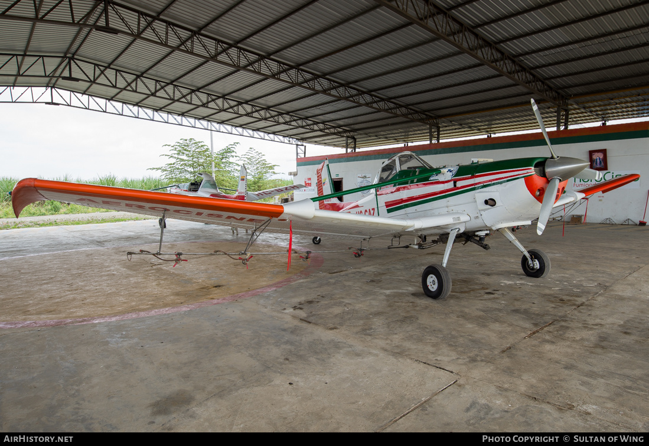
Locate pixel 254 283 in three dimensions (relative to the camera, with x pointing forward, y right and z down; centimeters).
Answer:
(660, -137, 119)

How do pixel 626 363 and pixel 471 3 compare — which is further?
pixel 471 3

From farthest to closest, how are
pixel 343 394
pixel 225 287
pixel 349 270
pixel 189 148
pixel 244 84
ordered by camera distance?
pixel 189 148 > pixel 244 84 > pixel 349 270 > pixel 225 287 > pixel 343 394

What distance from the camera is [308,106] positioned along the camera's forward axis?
22.4m

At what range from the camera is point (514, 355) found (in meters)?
3.40

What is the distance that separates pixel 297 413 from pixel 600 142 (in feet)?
68.6

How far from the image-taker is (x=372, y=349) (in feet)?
11.8

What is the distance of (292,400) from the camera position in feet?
8.71

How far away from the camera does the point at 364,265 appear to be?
26.3 feet

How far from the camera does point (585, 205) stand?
688 inches

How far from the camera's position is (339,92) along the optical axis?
18953 millimetres

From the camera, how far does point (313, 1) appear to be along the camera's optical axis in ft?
35.2

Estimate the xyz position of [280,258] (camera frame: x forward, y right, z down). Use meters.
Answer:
(9.22, -1.20, 0.98)

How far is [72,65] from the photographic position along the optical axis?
1708 cm

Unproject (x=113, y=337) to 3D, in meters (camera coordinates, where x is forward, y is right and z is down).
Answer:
(4.04, -2.55, 1.38)

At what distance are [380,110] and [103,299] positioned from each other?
726 inches

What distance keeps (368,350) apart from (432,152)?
2160 cm

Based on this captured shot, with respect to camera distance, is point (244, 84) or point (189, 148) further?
point (189, 148)

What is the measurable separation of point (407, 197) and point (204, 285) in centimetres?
427

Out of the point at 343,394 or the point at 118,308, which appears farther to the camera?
the point at 118,308

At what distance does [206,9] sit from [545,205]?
12.2 m

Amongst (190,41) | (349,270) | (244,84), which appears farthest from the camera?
(244,84)

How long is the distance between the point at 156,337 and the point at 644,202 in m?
20.8
